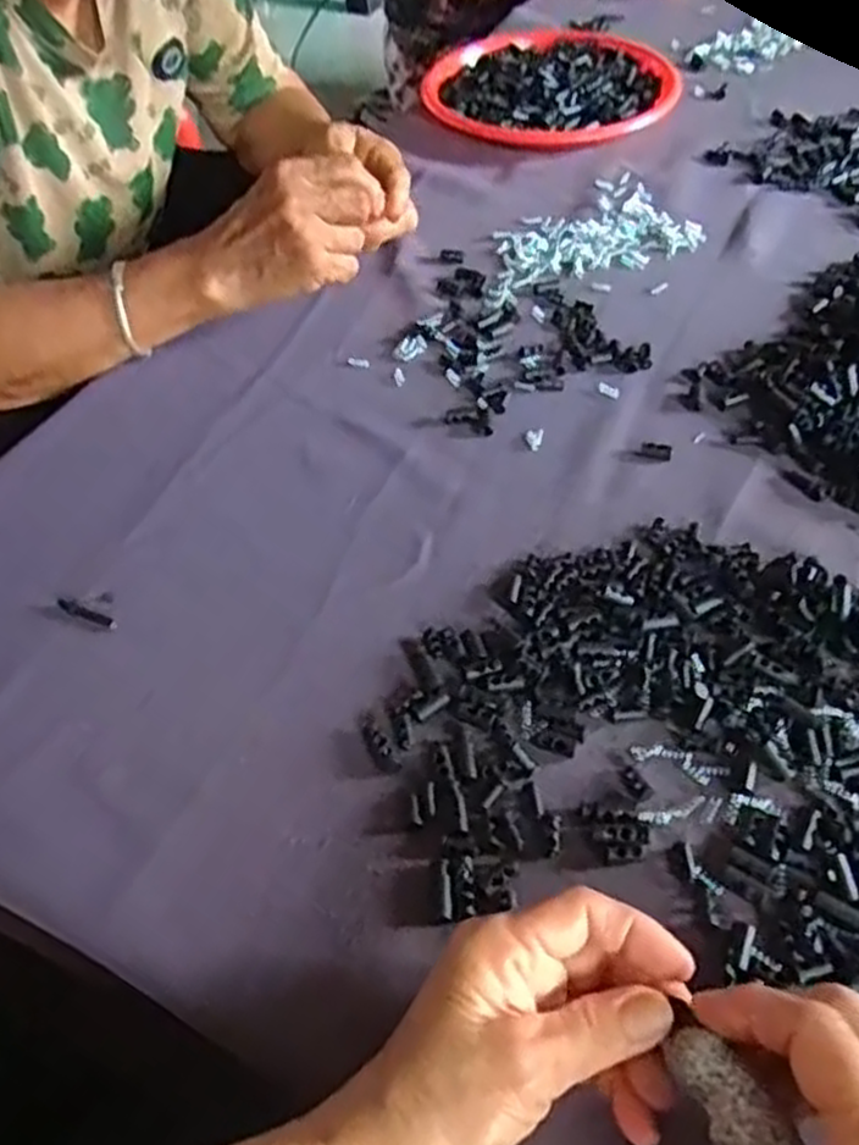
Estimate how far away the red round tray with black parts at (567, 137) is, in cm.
85.5
